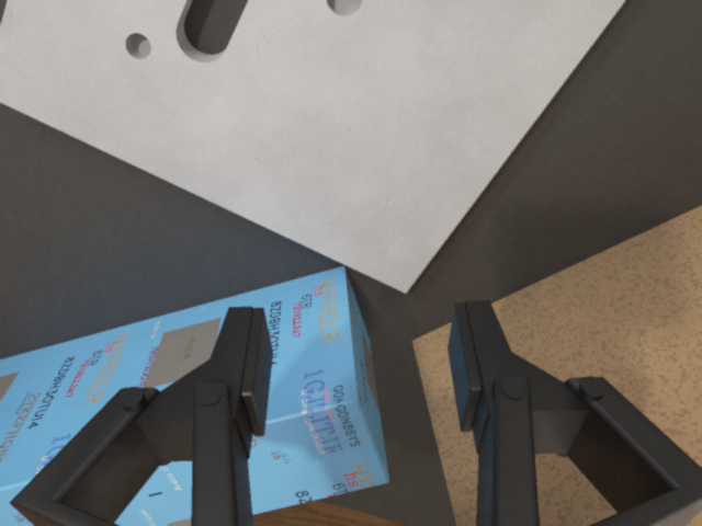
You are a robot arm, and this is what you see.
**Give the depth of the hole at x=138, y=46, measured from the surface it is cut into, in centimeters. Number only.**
0.8

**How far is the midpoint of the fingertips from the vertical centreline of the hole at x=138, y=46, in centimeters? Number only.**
8.4

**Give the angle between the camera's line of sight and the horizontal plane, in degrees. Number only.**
59

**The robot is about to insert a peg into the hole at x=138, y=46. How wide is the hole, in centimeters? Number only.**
0.9

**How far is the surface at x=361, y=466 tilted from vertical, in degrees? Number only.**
90

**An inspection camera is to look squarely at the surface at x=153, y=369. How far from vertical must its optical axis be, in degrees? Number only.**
90

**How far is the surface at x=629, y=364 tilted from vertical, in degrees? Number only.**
0

